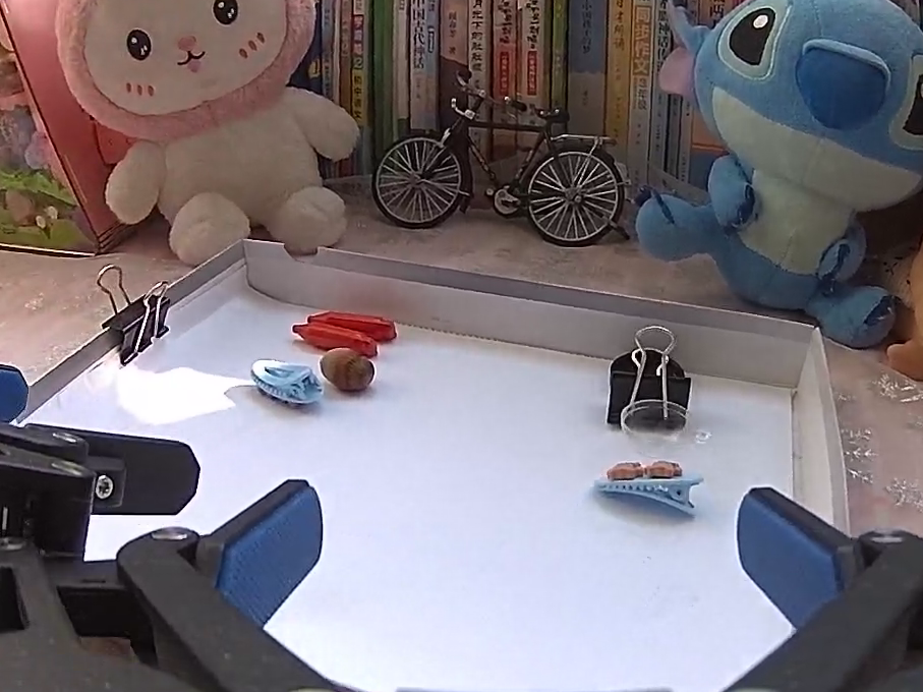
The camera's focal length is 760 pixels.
[request] If a pointer landed on the black binder clip located at (647, 383) when it was meant for the brown nut located at (349, 367), which direction would correct it, left or right?
[reply] left
[request] To drag the shallow white tray located at (812, 435) toward the middle of the image, which side of it do you hold, right or left?
[reply] left
[request] If y increases upward from the bottom of the image, is the y of the brown nut located at (349, 367) minus the y of the flat blue hair clip located at (649, 484) negative or positive?
[reply] positive
[request] To hold on to the shallow white tray located at (812, 435) for as long as possible while panning, which way should the camera go, right or left?
[reply] right
[request] If fog creeps into the image from the bottom edge, which of the flat blue hair clip located at (649, 484) or the brown nut located at (349, 367) is swallowed first?
[reply] the flat blue hair clip
[request] Shove the brown nut located at (349, 367) toward the black binder clip located at (647, 383): does it go right or left in this picture?
[reply] right
